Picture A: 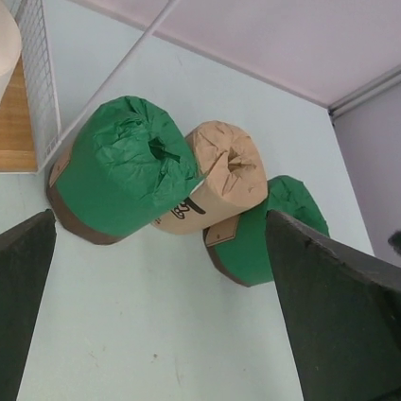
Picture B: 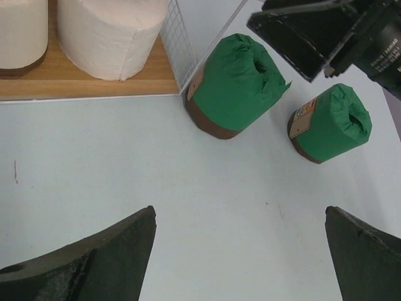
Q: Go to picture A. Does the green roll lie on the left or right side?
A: Left
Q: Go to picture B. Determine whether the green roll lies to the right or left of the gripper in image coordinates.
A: Right
